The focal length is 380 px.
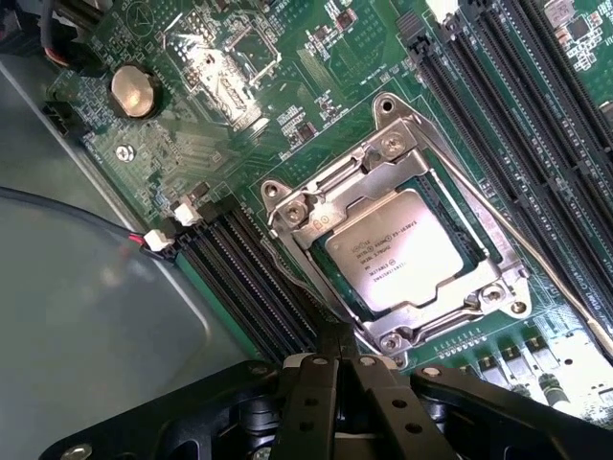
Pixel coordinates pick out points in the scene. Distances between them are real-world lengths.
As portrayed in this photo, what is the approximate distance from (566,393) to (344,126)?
5.73 inches

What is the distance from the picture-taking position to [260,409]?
0.098 m

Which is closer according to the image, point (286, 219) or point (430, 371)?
point (430, 371)

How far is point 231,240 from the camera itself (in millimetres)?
167

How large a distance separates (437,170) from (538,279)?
0.059m

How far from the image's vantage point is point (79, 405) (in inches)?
4.66

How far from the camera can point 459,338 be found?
16.1 cm

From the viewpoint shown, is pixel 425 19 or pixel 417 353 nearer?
pixel 425 19

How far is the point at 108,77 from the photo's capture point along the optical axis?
160 mm

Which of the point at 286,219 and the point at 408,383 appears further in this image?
the point at 286,219

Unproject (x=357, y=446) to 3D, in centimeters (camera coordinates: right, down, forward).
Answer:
(1.1, 4.4, 7.7)

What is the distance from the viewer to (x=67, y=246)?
14.4 cm

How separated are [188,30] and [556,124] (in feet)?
0.455

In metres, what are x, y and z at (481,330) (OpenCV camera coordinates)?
(0.074, 0.040, 0.158)

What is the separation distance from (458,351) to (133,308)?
13.9cm

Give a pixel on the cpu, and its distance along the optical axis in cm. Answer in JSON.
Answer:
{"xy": [402, 249], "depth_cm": 14.6}

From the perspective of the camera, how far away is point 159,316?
0.163 m

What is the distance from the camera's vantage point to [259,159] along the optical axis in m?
0.157
